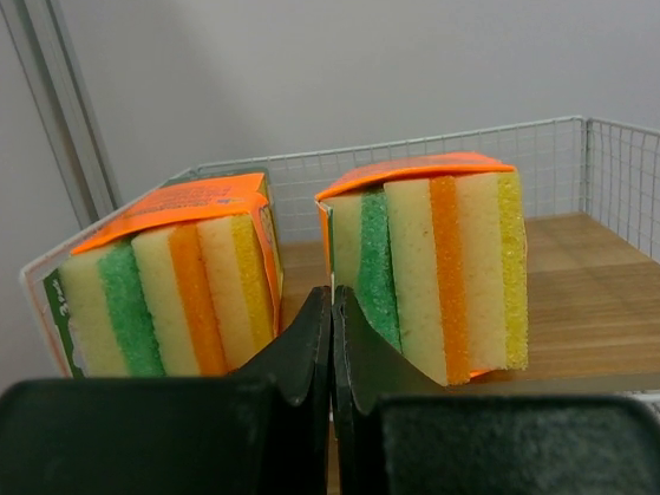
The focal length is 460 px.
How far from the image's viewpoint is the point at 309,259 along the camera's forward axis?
33.0 centimetres

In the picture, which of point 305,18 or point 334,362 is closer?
point 334,362

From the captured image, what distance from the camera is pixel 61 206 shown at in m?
0.382

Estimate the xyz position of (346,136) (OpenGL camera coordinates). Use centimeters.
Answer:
(1.4, 9.4, -39.0)

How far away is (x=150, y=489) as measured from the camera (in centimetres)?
3.0

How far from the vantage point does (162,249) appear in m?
0.173

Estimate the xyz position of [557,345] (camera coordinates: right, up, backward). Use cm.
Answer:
(9.8, -4.2, -19.7)

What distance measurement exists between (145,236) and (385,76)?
0.265 meters

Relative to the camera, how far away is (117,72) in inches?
14.93

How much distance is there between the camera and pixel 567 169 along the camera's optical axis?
0.343 meters

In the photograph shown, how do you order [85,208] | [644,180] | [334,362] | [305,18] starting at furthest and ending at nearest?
1. [85,208]
2. [305,18]
3. [644,180]
4. [334,362]

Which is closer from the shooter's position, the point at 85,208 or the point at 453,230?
the point at 453,230

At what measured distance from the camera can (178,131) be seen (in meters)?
0.395

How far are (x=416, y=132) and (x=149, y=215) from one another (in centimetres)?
25.7

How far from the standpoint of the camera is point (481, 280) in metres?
0.152

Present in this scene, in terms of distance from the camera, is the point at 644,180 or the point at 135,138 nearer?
the point at 644,180

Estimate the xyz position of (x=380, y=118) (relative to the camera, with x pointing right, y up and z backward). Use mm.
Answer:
(42, 108, -384)

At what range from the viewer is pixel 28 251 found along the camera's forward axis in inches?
13.32

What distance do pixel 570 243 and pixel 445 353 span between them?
182mm

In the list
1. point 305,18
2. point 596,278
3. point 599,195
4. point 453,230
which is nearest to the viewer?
point 453,230

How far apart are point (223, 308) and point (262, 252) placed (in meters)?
0.029

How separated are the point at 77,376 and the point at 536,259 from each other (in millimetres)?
247

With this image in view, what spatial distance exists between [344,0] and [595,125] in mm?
208
